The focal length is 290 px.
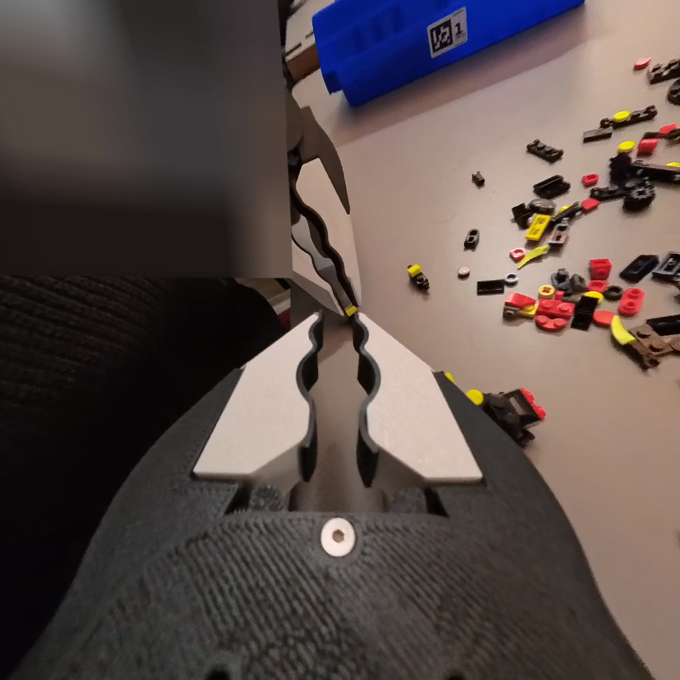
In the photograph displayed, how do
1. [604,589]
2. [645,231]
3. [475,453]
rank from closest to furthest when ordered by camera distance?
1. [475,453]
2. [604,589]
3. [645,231]

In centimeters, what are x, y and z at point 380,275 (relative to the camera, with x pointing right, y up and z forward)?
(3.3, 5.4, 23.6)

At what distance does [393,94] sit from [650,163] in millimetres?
313

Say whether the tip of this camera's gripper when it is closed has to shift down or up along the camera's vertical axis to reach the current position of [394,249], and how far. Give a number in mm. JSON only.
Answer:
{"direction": "up", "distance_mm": 62}

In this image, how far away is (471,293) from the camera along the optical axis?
0.19 meters

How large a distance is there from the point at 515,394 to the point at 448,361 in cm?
4.7

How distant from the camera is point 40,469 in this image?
0.356ft

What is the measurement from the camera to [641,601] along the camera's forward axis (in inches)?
4.15

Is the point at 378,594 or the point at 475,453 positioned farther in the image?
the point at 475,453

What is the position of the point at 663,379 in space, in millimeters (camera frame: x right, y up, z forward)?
(150, -18, 132)

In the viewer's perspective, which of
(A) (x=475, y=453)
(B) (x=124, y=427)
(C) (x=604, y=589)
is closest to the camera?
(A) (x=475, y=453)

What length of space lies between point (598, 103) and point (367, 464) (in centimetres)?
33.0

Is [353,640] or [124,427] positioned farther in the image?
[124,427]

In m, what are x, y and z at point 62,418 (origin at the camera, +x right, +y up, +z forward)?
(-0.110, -0.031, 0.113)

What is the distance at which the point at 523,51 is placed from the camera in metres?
0.30

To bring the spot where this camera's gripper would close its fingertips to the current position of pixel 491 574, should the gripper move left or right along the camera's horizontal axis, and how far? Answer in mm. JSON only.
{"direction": "right", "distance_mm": 24}

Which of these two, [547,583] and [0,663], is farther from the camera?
[0,663]

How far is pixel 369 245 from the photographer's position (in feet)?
0.85

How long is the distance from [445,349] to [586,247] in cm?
10.5

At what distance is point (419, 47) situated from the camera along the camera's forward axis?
33.8 centimetres

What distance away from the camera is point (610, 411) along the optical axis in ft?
0.44

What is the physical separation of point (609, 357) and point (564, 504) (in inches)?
3.00

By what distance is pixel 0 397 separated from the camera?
3.81 inches

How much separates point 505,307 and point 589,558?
12.1 centimetres

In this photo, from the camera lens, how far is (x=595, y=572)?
0.372 ft

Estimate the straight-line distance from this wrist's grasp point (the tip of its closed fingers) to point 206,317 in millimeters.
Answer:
113

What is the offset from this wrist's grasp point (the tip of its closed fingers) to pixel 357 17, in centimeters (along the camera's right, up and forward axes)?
(2.0, 34.5, 16.6)
